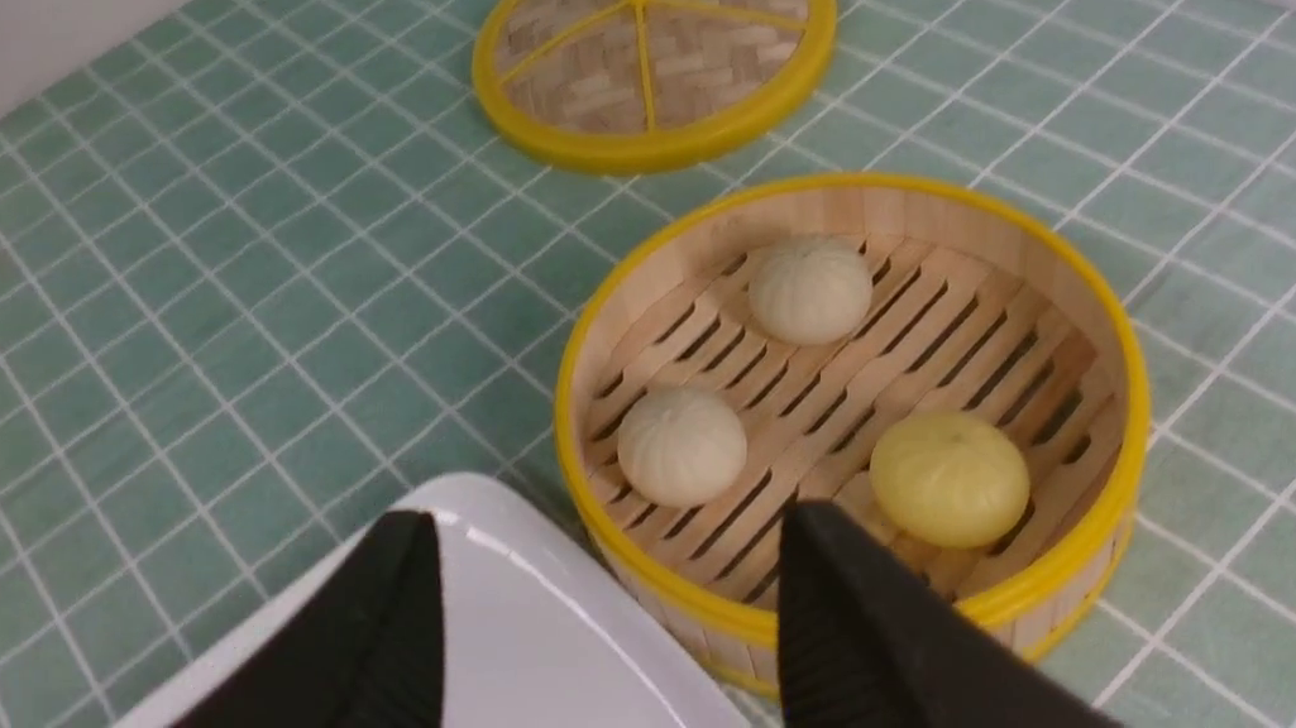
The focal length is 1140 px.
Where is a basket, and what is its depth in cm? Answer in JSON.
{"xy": [995, 334], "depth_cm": 49.4}
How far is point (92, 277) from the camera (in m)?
0.716
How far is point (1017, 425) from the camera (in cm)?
46.2
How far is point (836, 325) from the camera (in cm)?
49.8
